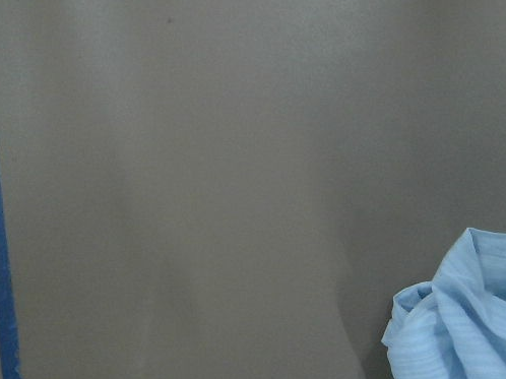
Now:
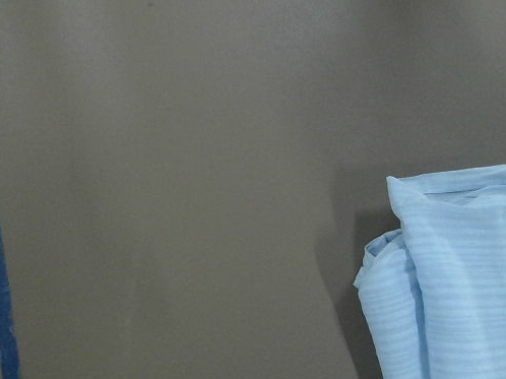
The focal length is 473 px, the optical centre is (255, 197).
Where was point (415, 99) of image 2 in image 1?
[453, 126]
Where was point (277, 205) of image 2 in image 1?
[299, 244]
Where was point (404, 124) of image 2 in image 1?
[442, 155]
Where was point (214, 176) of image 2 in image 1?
[229, 210]
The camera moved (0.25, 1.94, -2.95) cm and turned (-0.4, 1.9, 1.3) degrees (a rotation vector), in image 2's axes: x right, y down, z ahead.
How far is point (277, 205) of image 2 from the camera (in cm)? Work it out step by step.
Same point in image 1: (299, 244)
Lens distortion: small
Without the rotation = (299, 244) rotated by (0.4, -1.9, -1.3) degrees = (284, 240)
Disparity in y = 240 − 205 = 35 px
Pixels from centre = 240 − 197 = 43 px
Depth = (focal length × move down − pixels from centre × move ahead) ÷ disparity = (473 × 1.94 − 43 × (-2.95)) ÷ 35 = (917.62 − (-126.85)) ÷ 35 = 1044.47 ÷ 35 = 29.8 cm
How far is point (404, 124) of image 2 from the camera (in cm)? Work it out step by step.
Same point in image 1: (442, 155)
Lens distortion: small
Without the rotation = (442, 155) rotated by (0.4, -1.9, -1.3) degrees = (423, 148)
Disparity in y = 148 − 124 = 24 px
Pixels from centre = 148 − 197 = -49 px
Depth = (focal length × move down − pixels from centre × move ahead) ÷ disparity = (473 × 1.94 − (-49) × (-2.95)) ÷ 24 = (917.62 − 144.55) ÷ 24 = 773.07 ÷ 24 = 32.2 cm
